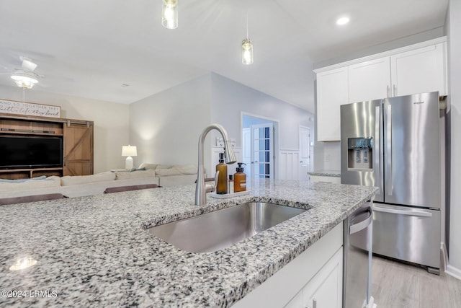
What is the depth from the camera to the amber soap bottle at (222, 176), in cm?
117.4
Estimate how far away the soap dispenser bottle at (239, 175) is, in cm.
125.6
